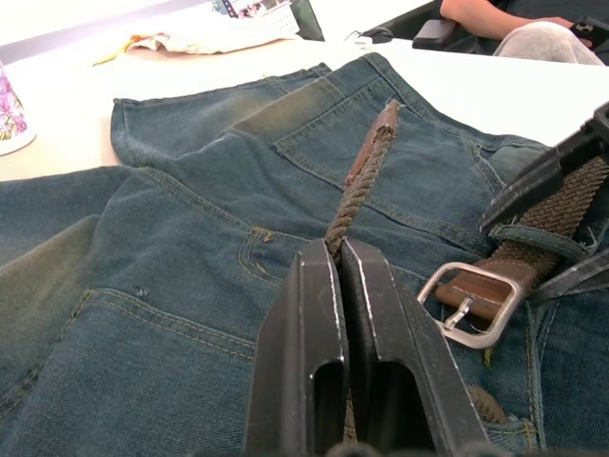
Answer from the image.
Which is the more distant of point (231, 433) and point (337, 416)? Point (231, 433)
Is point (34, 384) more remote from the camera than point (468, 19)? No
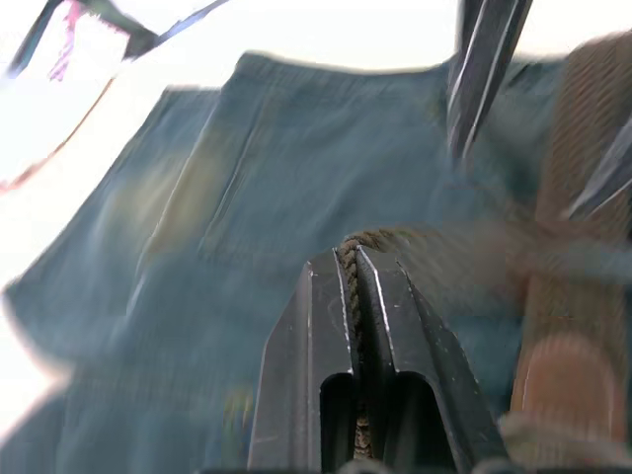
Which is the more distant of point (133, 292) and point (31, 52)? Point (31, 52)
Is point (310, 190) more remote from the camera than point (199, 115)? No
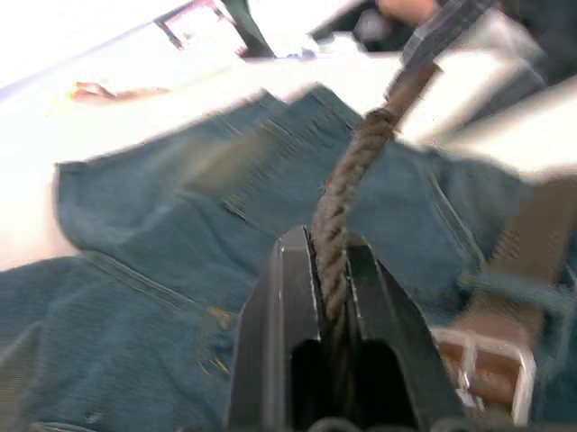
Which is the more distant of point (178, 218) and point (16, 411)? Point (178, 218)
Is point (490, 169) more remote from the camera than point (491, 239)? Yes
